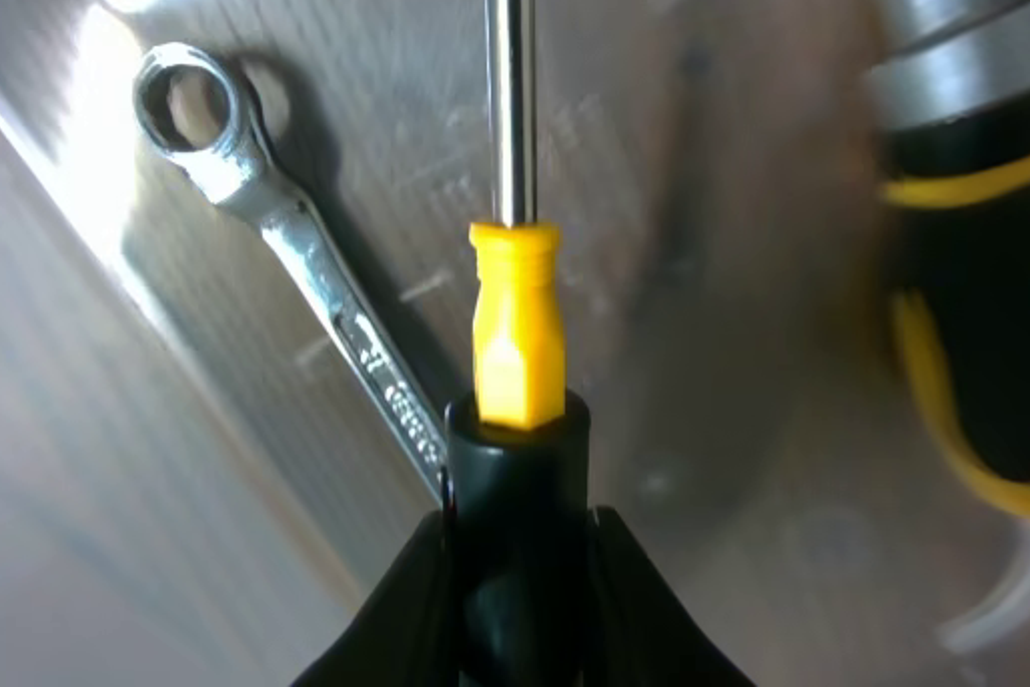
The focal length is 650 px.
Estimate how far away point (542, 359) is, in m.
0.078
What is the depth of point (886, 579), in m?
0.155
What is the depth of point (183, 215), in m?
0.125
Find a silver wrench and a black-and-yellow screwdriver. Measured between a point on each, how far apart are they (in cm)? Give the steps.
Silver wrench: pixel (235, 175), depth ~ 11.4 cm
Black-and-yellow screwdriver: pixel (1020, 303), depth ~ 10.1 cm
Gap in the image plane ~ 13.0 cm
Depth gap = 11.4 - 10.1 = 1.3 cm
Total distance = sqrt(gap in the image plane**2 + depth gap**2) = sqrt(13.0**2 + 1.3**2) = 13.1 cm
